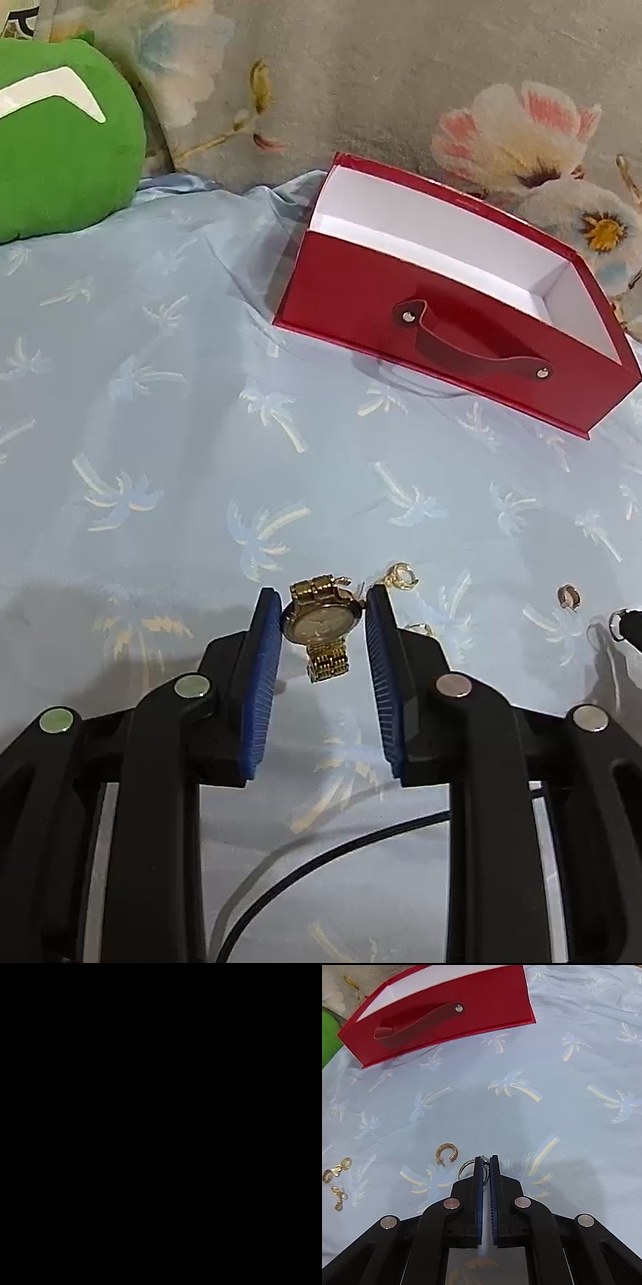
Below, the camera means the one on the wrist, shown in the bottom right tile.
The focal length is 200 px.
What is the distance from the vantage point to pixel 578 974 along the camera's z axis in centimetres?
28.2

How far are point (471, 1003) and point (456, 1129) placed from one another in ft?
0.574

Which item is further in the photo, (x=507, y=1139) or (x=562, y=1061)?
(x=562, y=1061)

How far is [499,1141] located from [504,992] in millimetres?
192

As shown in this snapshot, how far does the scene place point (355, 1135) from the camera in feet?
0.697

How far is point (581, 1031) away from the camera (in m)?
0.216

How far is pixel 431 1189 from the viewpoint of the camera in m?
0.146

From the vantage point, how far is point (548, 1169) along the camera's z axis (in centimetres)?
13.1

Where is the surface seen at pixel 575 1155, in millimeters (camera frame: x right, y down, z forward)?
(65, 22, 131)

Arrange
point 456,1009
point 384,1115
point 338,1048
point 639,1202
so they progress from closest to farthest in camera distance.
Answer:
1. point 639,1202
2. point 384,1115
3. point 456,1009
4. point 338,1048

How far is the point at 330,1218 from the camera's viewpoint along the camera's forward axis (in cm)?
14.8

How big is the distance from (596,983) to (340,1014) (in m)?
0.712

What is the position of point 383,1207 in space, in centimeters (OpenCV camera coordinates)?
(-8.2, 6.9, 14.5)

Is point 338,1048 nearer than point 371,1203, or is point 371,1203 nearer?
point 371,1203

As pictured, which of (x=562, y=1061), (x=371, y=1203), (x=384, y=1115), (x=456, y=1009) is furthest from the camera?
(x=456, y=1009)

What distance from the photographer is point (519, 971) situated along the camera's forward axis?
0.618 feet

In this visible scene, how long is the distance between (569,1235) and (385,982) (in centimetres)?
58.6

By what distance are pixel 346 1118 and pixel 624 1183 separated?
12.69 inches

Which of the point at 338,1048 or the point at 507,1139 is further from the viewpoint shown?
the point at 338,1048

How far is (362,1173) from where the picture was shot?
0.173m

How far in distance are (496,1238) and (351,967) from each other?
65.7 cm

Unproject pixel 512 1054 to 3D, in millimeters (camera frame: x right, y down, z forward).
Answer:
(35, -82, 223)

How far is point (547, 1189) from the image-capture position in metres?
0.123
